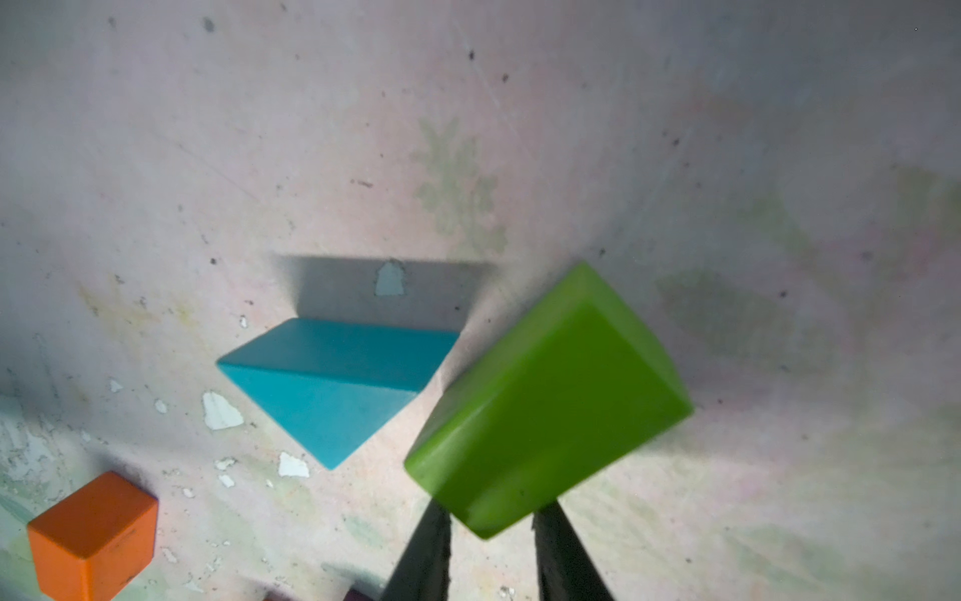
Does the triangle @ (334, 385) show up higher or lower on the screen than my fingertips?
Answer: Higher
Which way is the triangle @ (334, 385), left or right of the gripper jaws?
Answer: Left
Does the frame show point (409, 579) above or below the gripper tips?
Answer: Below
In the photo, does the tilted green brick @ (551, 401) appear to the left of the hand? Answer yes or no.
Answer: No
